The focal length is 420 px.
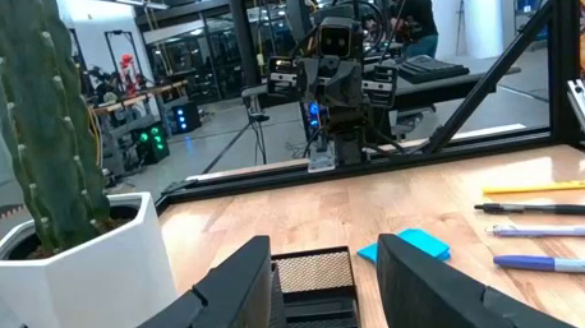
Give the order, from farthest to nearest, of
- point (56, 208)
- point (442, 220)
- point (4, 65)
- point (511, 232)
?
point (442, 220), point (511, 232), point (56, 208), point (4, 65)

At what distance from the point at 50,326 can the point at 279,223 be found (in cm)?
35.4

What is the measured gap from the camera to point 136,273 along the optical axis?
0.333m

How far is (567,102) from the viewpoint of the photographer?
689mm

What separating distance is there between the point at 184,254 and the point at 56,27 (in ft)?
1.154

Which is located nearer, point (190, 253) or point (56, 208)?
point (56, 208)

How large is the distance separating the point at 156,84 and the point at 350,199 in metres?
5.408

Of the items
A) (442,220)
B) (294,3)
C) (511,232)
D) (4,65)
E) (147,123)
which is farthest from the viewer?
(147,123)

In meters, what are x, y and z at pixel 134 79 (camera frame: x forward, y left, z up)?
(5.517, 2.122, 1.130)

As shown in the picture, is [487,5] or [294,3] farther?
[487,5]

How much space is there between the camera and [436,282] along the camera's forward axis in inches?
2.98

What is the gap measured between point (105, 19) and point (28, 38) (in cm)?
581.9

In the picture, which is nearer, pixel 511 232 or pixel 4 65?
pixel 4 65

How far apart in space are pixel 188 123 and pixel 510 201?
5621 mm

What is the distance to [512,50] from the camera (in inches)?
26.89

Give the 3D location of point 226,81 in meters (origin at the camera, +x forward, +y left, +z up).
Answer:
(5.657, 0.903, 1.130)

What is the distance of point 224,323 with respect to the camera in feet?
0.200

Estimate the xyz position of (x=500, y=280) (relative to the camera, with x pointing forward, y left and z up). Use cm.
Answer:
(39.1, -19.6, -11.0)

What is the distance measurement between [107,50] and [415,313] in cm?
599.7

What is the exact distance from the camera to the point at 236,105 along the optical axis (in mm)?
5929

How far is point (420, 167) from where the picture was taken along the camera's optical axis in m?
0.735

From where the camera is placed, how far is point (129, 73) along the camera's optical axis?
18.017ft

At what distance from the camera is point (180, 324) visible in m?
0.060
